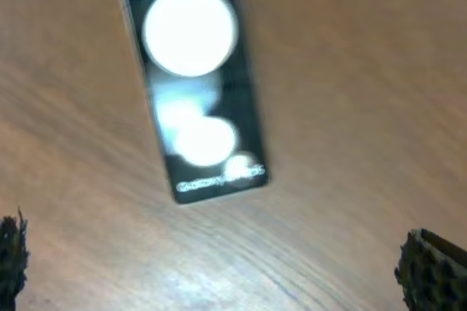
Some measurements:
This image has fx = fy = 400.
For alignment with the flat black glossy phone at (x=193, y=79), the direction of travel is left.
The approach-axis offset between the TCP and the flat black glossy phone at (x=193, y=79) is seven inches.
